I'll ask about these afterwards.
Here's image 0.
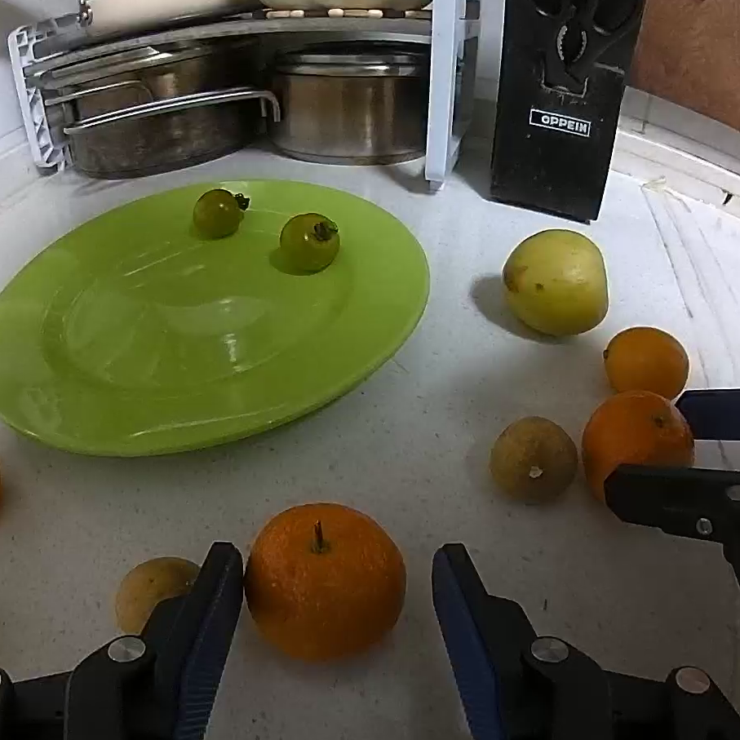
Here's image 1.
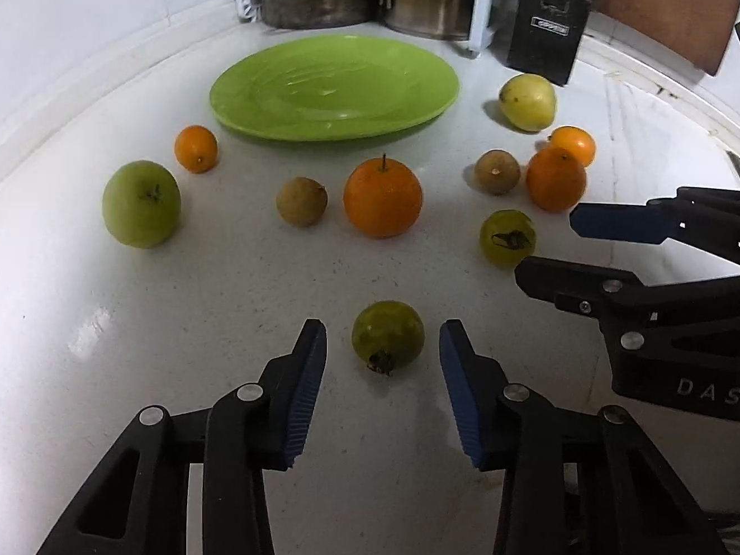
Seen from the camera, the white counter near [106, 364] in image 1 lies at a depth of 0.126 m.
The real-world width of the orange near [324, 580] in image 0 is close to 0.037 m.
